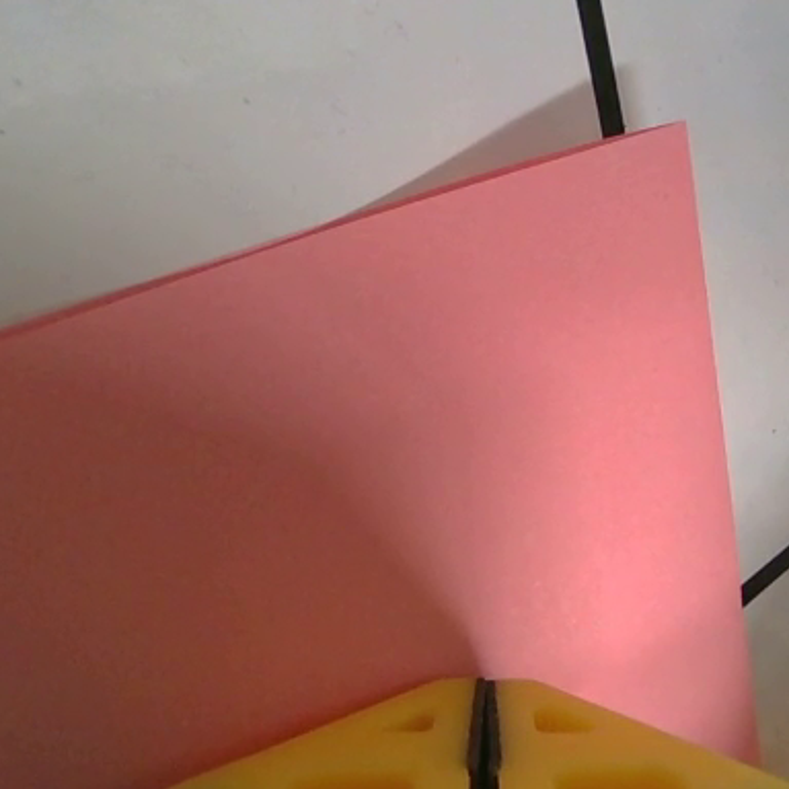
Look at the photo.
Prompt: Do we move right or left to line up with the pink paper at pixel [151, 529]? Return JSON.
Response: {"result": "left"}

